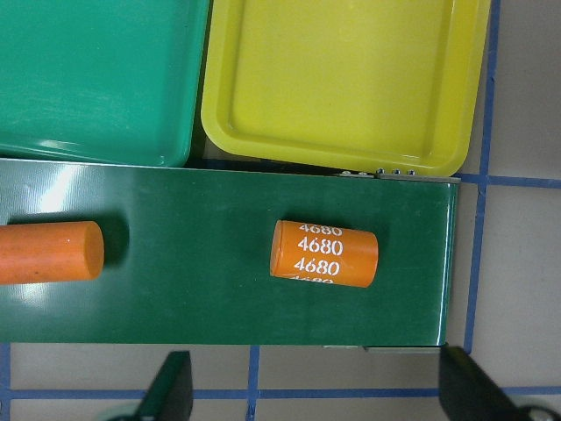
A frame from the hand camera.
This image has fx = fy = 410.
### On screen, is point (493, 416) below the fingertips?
Yes

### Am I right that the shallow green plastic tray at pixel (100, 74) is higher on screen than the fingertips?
Yes

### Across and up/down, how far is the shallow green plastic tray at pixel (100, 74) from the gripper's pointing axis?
Left 18.5 cm / up 16.0 cm

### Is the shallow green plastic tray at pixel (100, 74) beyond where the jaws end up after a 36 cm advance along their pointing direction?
No

